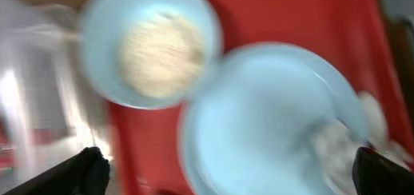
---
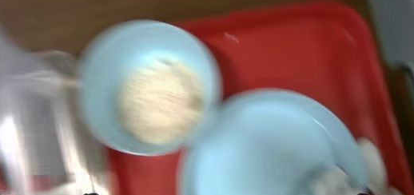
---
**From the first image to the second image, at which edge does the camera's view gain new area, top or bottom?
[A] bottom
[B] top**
[B]

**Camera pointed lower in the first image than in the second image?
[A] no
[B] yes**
[B]

